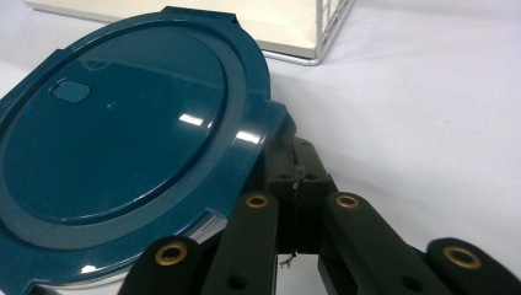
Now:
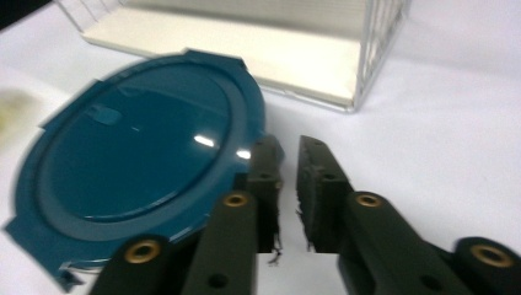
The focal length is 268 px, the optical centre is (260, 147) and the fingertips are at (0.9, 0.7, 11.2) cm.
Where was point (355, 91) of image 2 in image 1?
[317, 40]
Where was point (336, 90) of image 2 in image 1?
[297, 41]
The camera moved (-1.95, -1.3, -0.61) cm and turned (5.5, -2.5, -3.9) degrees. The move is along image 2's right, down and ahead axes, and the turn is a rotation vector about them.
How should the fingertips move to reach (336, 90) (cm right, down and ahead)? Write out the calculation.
In image 1: (297, 41)
Lens distortion: small
Without the rotation = (297, 41) rotated by (-5.5, 2.5, 3.9) degrees = (314, 72)
Shift in x = 314 - 336 = -22 px
Pixels from centre = 314 - 260 = 54 px
Depth = (focal length * move right - pixels from centre * move ahead) / shift = (268 * (-1.95) - 54 * (-0.61)) / (-22) = (-522.6 - (-32.94)) / (-22) = -489.66 / (-22) = 22.3 cm
Right of the camera = (x - centre x) * depth / focal length = (336 - 260) * 22.3 / 268 = 6.3 cm
Down from the camera = (y - centre y) * depth / focal length = (90 - 147) * 22.3 / 268 = -4.7 cm
From the fingertips = (right, down, depth) - fingertips = (6.3, -4.7, 22.3) - (0.9, 0.7, 11.2) = (5.4, -5.4, 11.1) cm
Would the fingertips close on that exact spot? no
